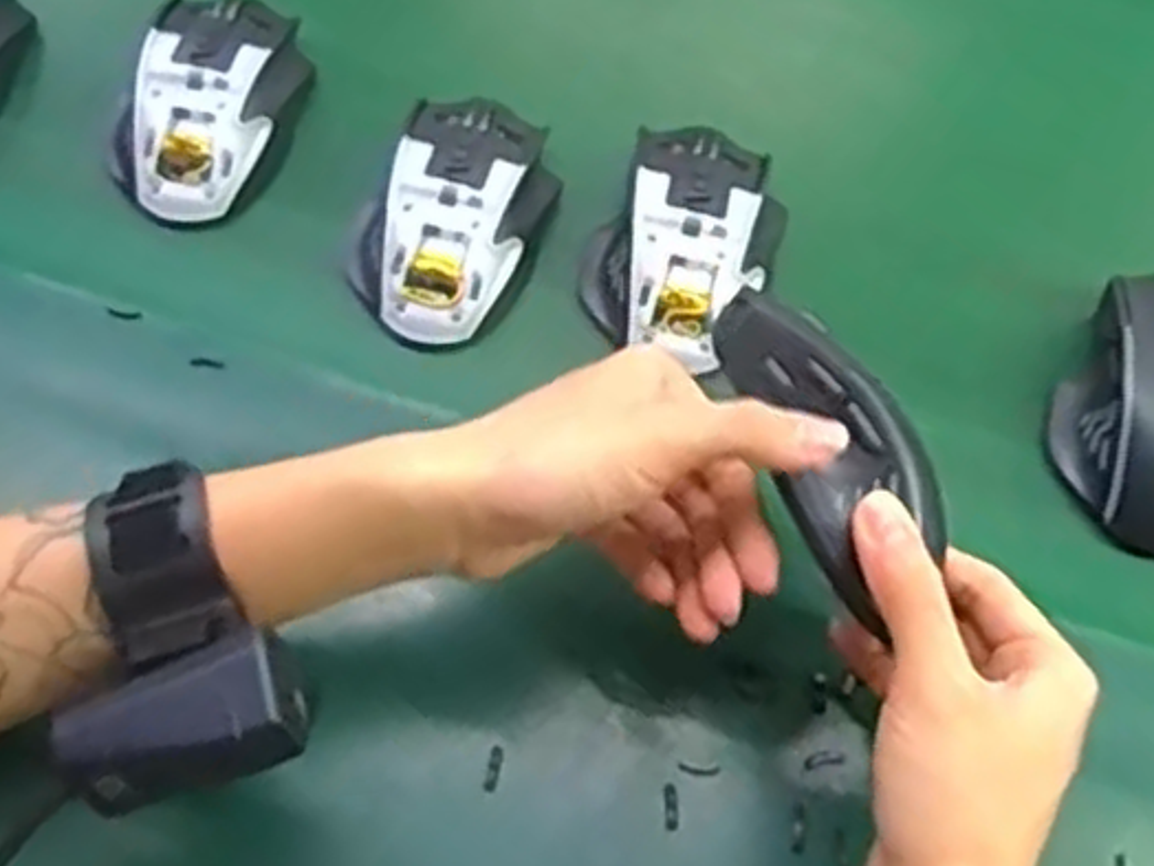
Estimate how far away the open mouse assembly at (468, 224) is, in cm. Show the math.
Opposite edges: (508, 108), (403, 343)
Real size ≈ 10.9 cm
Size in the image = √((508 − 403)² + (343 − 108)²) = 257 px
Focal length ≈ 1340 px
Distance = focal length × real size ÷ size in the image = 1340 × 10.9 ÷ 257 = 56.8 cm
